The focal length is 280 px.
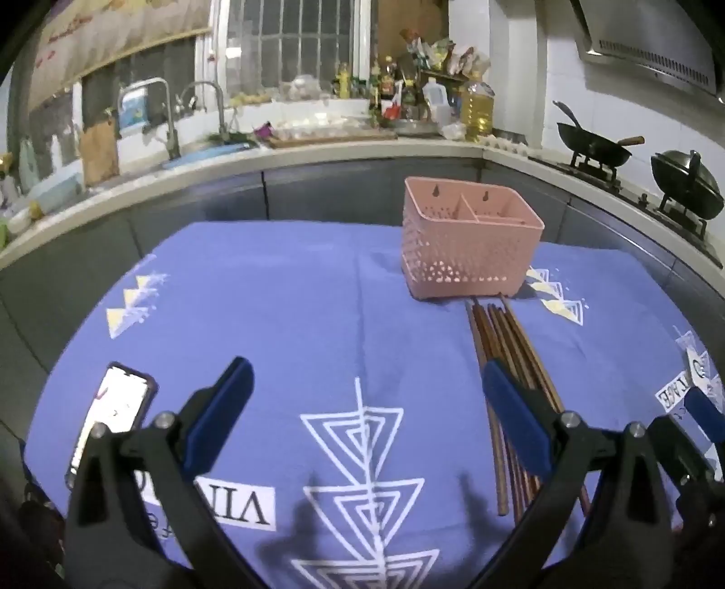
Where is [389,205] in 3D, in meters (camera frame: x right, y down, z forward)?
(0.069, -0.252, 0.838)

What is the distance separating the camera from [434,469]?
0.173 m

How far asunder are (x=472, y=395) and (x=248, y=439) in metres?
0.194

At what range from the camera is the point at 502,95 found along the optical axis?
3.386 ft

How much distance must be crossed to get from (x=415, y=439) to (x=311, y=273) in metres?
0.247

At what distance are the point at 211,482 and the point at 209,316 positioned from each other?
19.3cm

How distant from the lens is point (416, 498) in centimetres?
15.5

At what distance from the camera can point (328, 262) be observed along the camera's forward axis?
1.277 ft

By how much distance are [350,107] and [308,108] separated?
0.646ft

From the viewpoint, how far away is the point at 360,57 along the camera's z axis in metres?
1.027

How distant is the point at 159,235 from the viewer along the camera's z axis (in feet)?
1.879

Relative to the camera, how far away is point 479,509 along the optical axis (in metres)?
0.142

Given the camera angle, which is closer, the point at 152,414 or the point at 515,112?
the point at 152,414

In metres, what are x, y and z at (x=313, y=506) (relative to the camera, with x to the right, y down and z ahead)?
(-0.037, 0.153, 0.147)

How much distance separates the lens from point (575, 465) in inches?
1.80

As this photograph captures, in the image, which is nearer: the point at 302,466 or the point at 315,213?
the point at 302,466

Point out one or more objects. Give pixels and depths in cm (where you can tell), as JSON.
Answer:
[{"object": "phone", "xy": [112, 407]}, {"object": "chopsticks", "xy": [502, 345], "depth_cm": 26.6}, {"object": "pink perforated utensil basket", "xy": [468, 248], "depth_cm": 28.7}]
